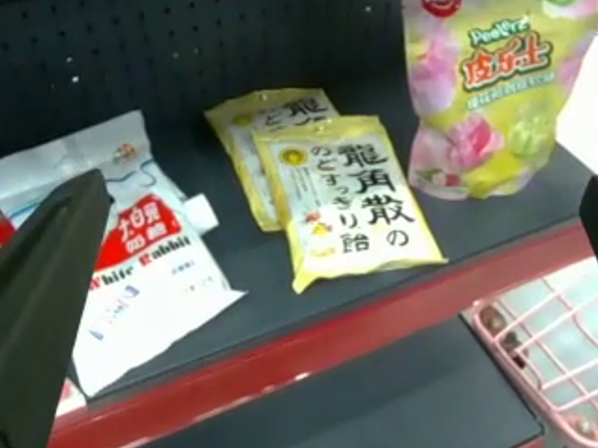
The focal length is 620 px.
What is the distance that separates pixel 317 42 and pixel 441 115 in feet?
0.670

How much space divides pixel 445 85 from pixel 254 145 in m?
0.192

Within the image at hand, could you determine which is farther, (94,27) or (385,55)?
(385,55)

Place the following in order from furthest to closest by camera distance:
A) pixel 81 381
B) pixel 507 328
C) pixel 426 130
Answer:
pixel 507 328, pixel 426 130, pixel 81 381

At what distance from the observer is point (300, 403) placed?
2.825ft

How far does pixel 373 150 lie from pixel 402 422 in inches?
16.99

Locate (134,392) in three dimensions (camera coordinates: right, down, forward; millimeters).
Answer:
(-121, 124, 451)

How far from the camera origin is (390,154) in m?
0.594

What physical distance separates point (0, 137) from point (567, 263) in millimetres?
551

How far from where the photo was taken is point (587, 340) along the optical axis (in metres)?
1.006

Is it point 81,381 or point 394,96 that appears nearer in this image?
point 81,381

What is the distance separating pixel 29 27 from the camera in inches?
20.79

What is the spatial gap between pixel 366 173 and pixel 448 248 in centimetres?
10.2

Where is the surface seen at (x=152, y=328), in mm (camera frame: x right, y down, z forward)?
(-111, 79, 464)

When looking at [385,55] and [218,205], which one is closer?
[218,205]

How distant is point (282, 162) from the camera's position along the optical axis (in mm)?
570

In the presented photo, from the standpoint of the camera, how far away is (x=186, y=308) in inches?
18.67

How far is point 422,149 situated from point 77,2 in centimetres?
33.0

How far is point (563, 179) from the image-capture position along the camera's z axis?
0.599 meters

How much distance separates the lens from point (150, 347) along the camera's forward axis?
46.1 centimetres

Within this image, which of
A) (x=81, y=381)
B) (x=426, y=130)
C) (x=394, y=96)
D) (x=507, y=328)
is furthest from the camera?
(x=507, y=328)

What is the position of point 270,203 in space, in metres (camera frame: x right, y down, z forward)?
(-0.026, -0.018, 0.557)

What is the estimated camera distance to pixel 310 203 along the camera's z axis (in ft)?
1.756
